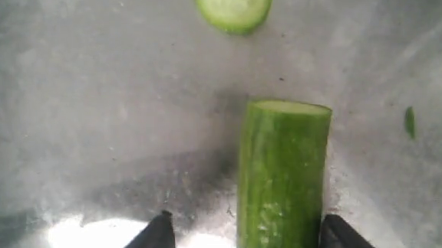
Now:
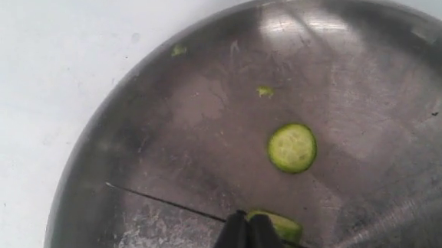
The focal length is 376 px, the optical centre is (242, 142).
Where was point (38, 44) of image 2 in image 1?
out of view
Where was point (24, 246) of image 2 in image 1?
out of view
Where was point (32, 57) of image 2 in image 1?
out of view
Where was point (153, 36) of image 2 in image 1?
out of view
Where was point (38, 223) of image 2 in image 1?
out of view
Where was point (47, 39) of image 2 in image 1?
out of view
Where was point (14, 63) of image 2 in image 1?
out of view
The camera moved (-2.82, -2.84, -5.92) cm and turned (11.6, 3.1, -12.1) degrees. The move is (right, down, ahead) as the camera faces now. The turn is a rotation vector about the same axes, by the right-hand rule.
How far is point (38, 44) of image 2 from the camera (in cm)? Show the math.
In image 1: out of view, so can't triangulate
Depth by eye ≈ 19.6 cm
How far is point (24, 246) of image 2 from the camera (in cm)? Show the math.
In image 1: out of view, so can't triangulate
Depth by eye ≈ 18.9 cm
